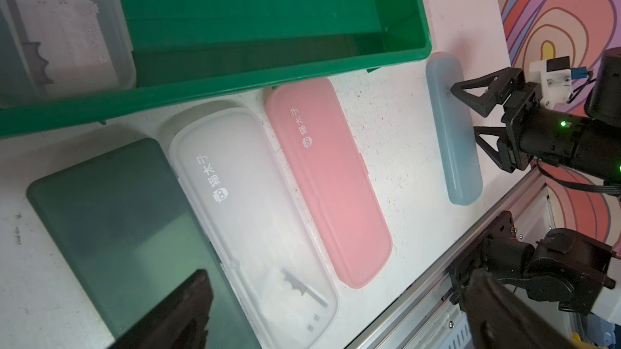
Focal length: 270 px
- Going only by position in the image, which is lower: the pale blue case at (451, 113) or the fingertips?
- The fingertips.
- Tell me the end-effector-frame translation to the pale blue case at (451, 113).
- Right 0.174 m, down 0.068 m, forward 0.313 m.
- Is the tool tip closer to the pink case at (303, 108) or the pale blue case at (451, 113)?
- The pink case.
